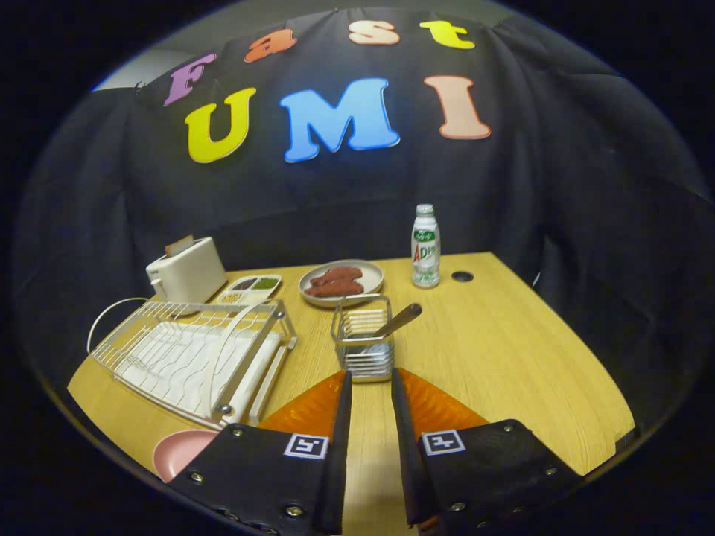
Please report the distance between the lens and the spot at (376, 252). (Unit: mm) 760 millimeters
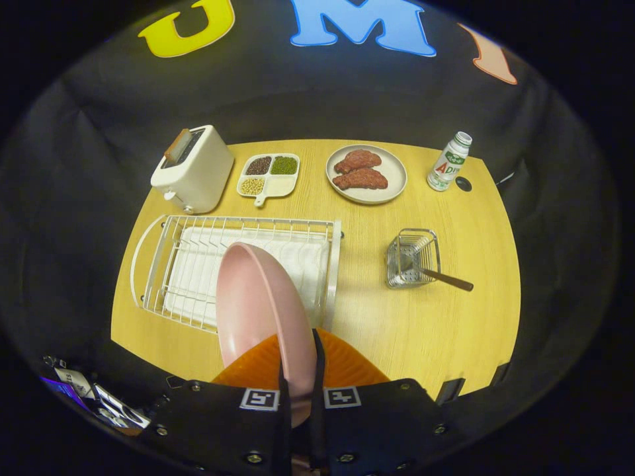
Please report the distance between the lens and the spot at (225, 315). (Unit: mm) 225 millimeters
